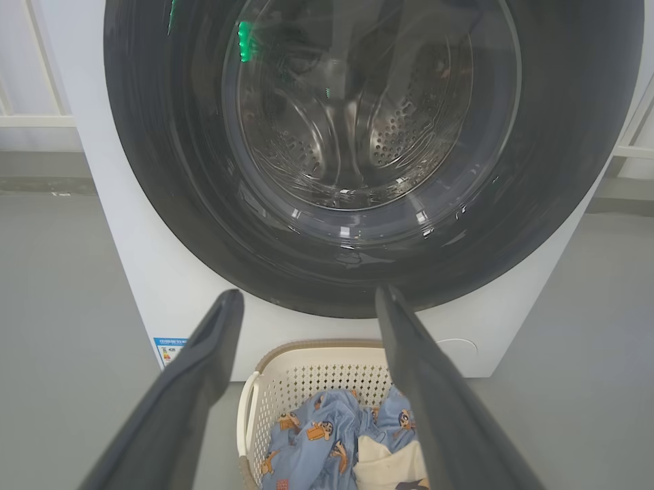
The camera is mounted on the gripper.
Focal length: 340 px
can see the door: 1
depth of the surface at (458, 416): 68 mm
d(the surface at (62, 152), the surface at (69, 192)): 217 mm
